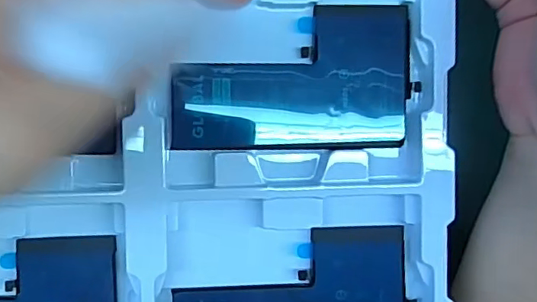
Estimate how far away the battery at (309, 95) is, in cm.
24.0
